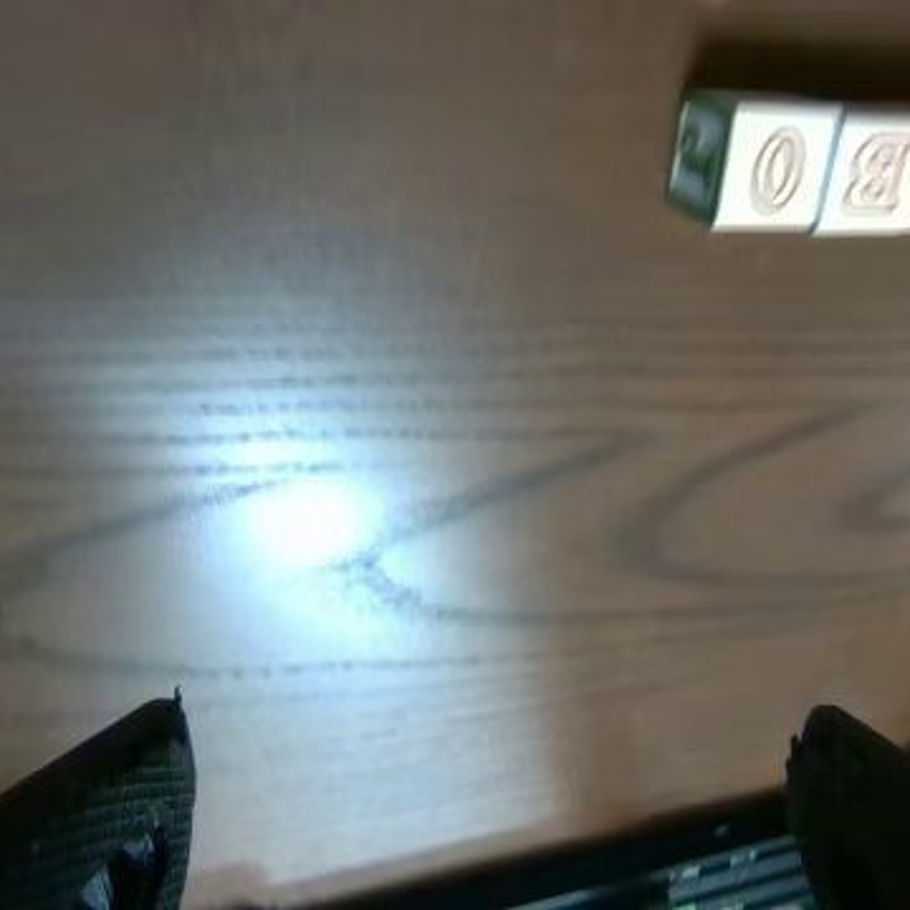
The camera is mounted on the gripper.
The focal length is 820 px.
- The bright glare: left or right of the hand?
- left
- Sideways adjustment for the block at (x=749, y=173)?
- 6.4 cm right
- how far in front of the tool tip is the block at (x=749, y=173), along the approach
- 14.4 cm
- Compute the depth of the bright glare in camera coordinates.
- 25.0 cm
